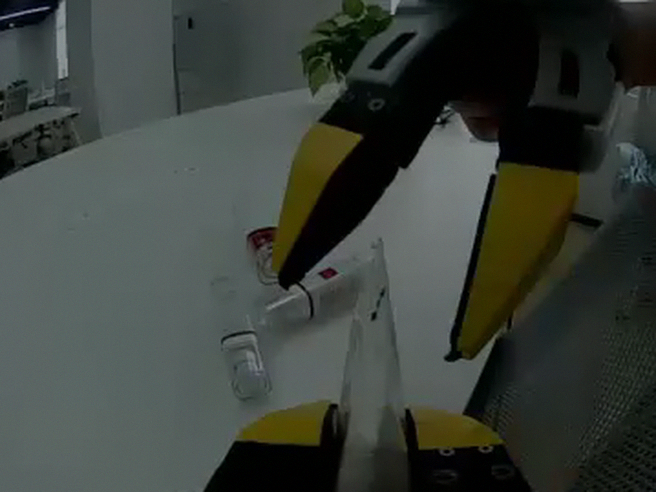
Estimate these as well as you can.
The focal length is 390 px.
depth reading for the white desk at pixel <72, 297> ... 35.7 cm
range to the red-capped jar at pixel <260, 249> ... 38.7 cm
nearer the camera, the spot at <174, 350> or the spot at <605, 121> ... The spot at <605, 121>
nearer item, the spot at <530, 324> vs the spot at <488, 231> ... The spot at <488, 231>
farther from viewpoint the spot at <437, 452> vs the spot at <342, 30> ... The spot at <342, 30>
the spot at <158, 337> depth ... 31.2 cm
